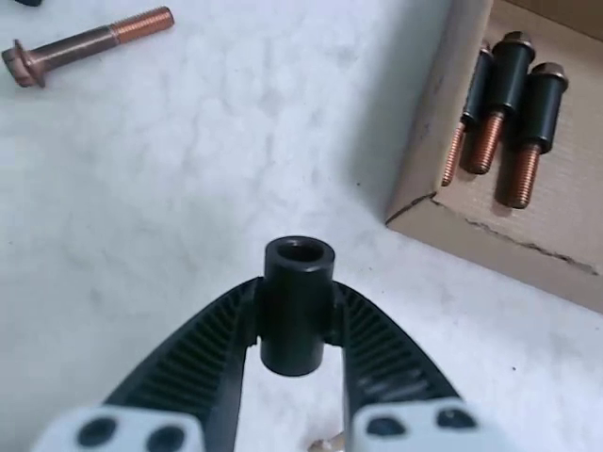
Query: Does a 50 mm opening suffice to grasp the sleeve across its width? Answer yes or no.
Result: Yes
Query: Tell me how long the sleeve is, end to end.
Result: 42 mm
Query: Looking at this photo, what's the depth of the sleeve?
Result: 117 mm
